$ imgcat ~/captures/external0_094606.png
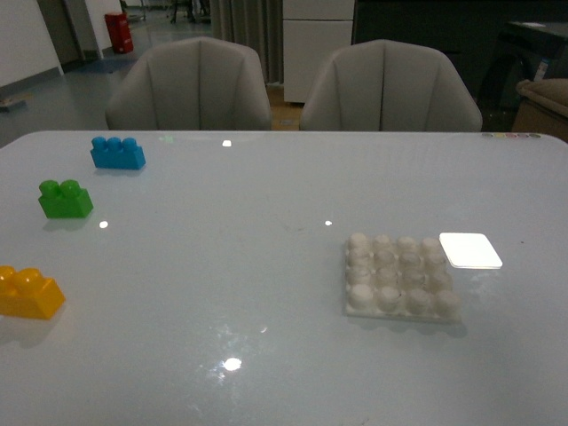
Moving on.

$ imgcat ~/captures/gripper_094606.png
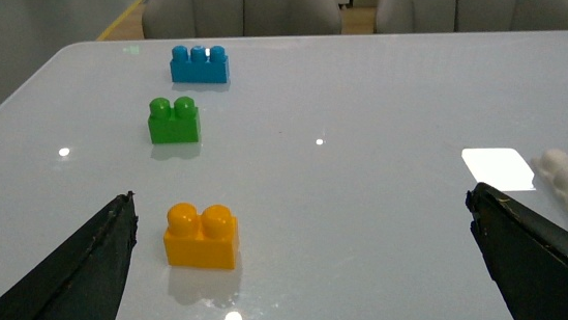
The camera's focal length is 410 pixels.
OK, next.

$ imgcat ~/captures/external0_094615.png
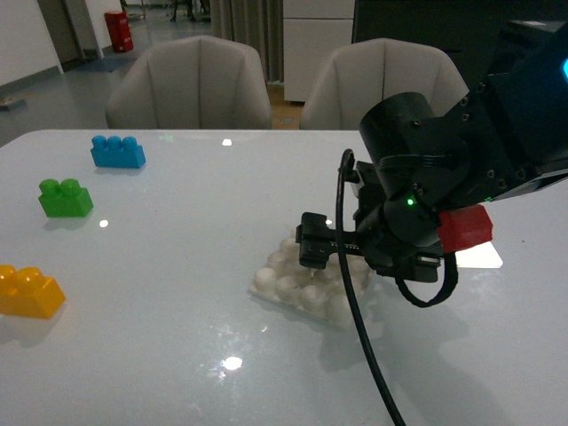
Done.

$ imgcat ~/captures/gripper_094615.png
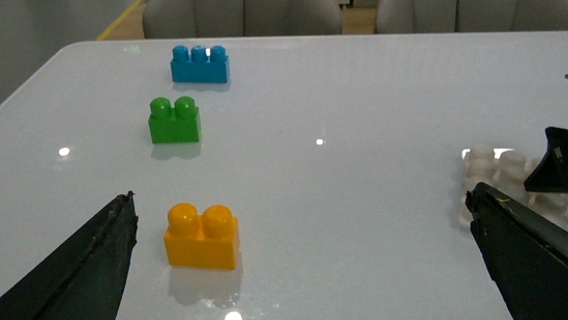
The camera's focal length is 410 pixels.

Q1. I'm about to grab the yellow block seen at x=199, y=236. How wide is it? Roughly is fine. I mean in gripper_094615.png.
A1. ~7 centimeters

